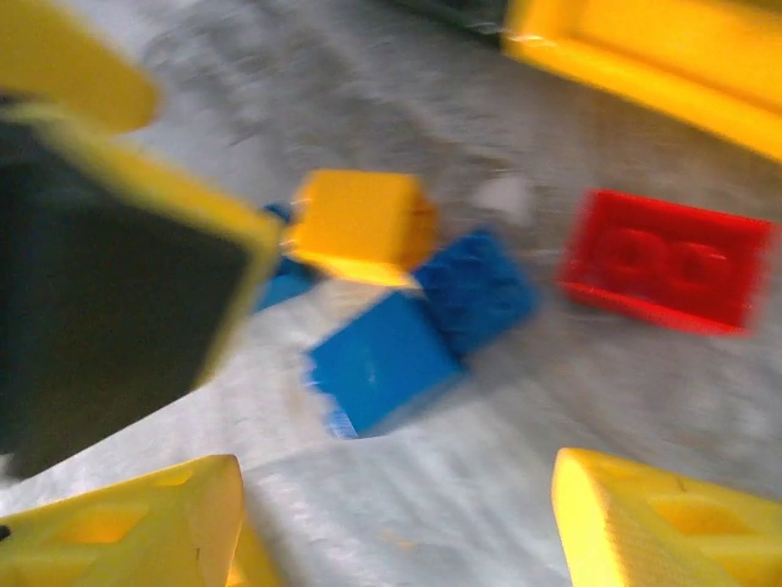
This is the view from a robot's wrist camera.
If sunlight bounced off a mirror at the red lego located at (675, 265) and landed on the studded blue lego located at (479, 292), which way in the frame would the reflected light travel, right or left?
left
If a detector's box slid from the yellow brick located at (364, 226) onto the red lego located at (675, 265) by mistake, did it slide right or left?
right
